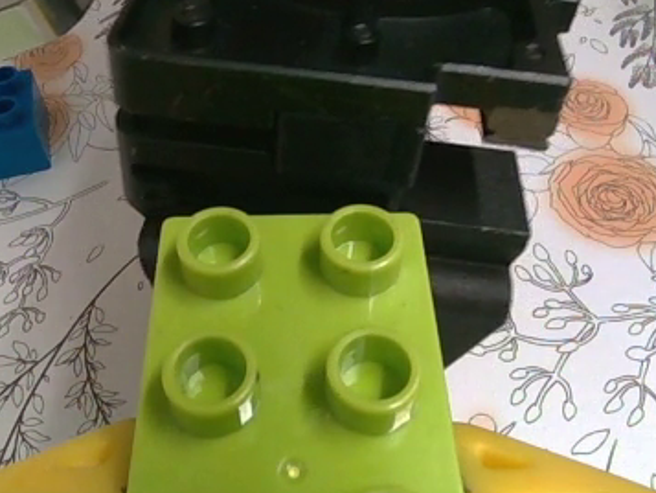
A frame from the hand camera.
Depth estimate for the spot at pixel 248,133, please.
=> 101 mm
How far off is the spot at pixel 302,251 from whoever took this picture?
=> 85 mm
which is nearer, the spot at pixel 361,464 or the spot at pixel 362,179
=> The spot at pixel 361,464
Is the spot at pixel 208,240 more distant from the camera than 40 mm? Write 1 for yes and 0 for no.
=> 1
